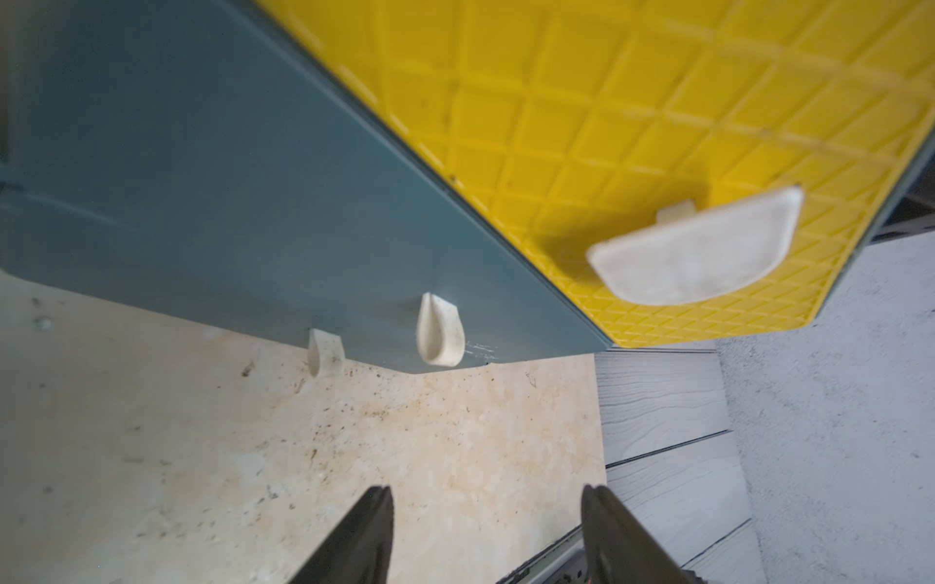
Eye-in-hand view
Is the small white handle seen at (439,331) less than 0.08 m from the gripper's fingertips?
Yes.
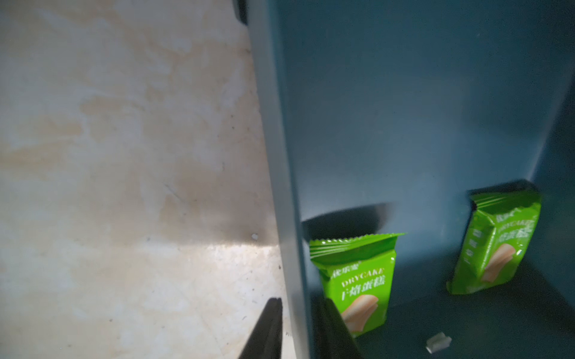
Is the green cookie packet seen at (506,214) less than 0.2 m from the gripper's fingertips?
Yes.
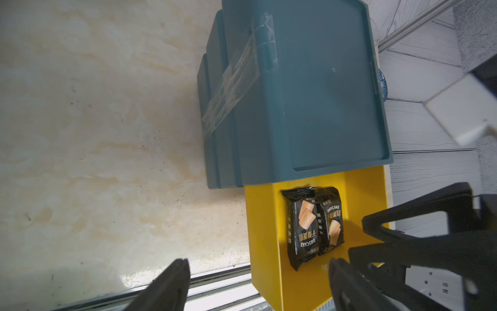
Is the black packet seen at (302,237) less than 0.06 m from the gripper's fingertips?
No.
